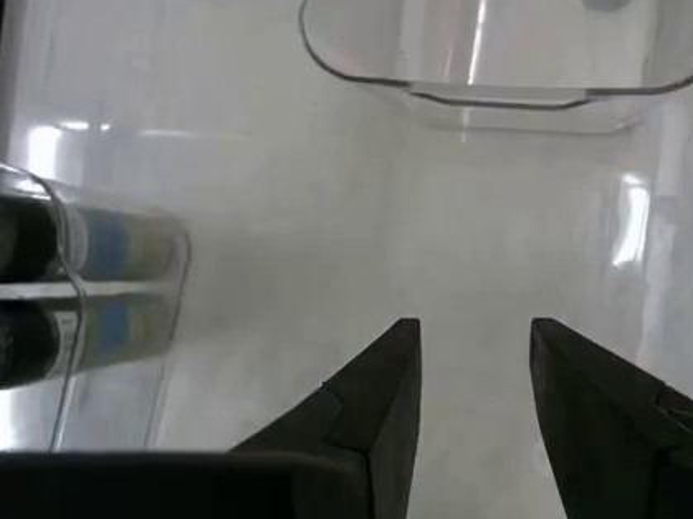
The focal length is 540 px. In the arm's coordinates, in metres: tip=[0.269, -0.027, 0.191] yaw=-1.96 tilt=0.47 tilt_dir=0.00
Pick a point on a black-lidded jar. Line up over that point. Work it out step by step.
Black-lidded jar: pixel (2, 334)
Spot straight below the gripper: (513, 310)
Error right in the image ≈ -0.228 m
Error up in the image ≈ -0.010 m
Image right, in the arm's axes = (cos(yaw), sin(yaw)) = (cos(-1.96), sin(-1.96)) = (-0.379, -0.925)
Image up, in the arm's axes = (-sin(yaw), cos(yaw)) = (0.925, -0.379)
Move = error right * image right + error up * image up = -0.228 * (-0.379, -0.925) + (-0.010) * (0.925, -0.379) = (0.077, 0.215) m
Target = tip + move = (0.269, -0.027) + (0.077, 0.215) = (0.346, 0.188) m
Length of the move = sqrt(0.077^2 + 0.215^2) = 0.228 m
Already lined up (within 0.02 m)? 0.228 >= 0.02, so no
